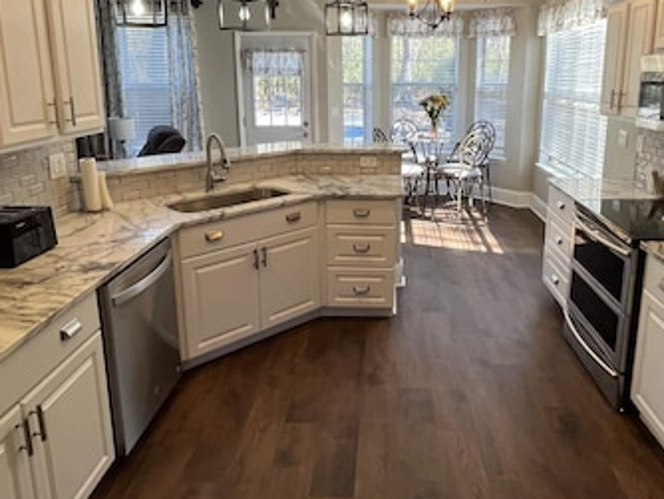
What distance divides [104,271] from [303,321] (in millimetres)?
1634

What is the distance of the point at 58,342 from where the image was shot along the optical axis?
1.90 metres

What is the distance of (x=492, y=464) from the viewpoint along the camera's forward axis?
2.34m

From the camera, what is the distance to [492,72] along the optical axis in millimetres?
6172

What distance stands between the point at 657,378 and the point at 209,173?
8.66ft

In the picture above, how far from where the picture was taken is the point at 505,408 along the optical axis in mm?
2674

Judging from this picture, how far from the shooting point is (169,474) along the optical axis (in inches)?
95.4

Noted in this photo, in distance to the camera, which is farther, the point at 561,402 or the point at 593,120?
the point at 593,120

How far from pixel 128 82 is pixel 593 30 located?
4992 millimetres

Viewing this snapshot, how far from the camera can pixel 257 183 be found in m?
3.64

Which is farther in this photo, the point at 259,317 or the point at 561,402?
the point at 259,317

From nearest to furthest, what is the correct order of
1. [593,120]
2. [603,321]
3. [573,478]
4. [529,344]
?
[573,478] → [603,321] → [529,344] → [593,120]

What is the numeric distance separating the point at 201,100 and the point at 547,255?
4450mm

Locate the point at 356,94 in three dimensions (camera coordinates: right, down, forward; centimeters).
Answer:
(34, -203, 654)

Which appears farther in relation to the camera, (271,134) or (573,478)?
(271,134)

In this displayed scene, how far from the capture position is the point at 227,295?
3070 millimetres

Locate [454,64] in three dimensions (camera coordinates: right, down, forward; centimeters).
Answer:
(159, -240, 634)

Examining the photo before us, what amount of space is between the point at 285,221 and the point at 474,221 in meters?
3.20

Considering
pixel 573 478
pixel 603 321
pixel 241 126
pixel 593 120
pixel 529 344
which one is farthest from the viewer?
pixel 241 126

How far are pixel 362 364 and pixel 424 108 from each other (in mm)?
4244

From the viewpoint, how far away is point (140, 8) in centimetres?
352

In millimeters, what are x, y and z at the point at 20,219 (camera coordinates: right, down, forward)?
(-1197, -140, 2199)

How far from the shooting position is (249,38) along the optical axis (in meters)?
6.26
